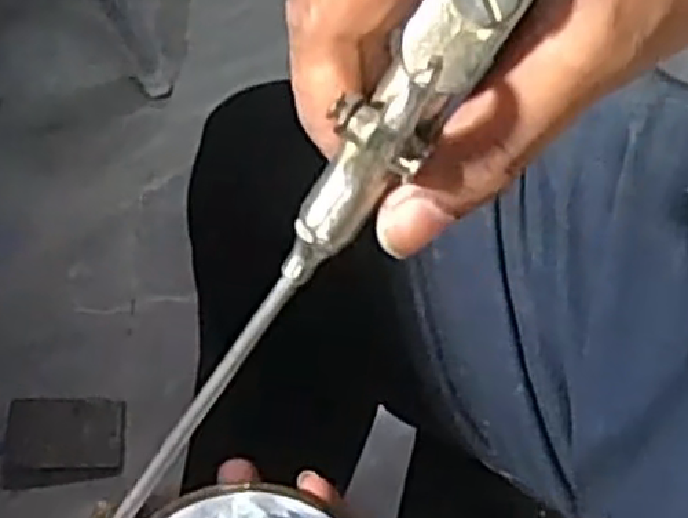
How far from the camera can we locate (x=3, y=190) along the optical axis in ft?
3.464

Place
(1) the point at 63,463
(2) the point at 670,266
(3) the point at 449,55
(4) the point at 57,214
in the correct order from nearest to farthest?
(3) the point at 449,55, (2) the point at 670,266, (1) the point at 63,463, (4) the point at 57,214

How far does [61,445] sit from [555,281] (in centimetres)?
63.5

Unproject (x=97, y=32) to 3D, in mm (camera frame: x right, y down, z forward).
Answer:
(-293, -269, 1147)

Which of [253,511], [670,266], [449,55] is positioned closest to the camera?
[449,55]

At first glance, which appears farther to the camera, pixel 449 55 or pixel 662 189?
pixel 662 189

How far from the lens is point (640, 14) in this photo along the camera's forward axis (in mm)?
201

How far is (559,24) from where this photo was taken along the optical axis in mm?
201

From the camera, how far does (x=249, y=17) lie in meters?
1.210

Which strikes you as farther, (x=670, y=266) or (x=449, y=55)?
(x=670, y=266)

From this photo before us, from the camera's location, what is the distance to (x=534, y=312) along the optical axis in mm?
410

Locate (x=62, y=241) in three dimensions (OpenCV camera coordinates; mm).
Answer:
(-297, -18, 1027)

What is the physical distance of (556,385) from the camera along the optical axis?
0.405 m

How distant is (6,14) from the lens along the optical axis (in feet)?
3.772

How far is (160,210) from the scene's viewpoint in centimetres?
105.0

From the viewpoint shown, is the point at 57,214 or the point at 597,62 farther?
the point at 57,214

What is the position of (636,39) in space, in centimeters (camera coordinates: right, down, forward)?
(6.2, -4.6, 20.2)

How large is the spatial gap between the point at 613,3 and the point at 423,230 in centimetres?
6.3

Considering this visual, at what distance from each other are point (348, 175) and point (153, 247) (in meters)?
0.845

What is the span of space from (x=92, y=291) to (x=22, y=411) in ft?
0.500

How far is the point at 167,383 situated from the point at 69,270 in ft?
0.519

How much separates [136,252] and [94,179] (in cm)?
10.7

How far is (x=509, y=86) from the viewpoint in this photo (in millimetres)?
205
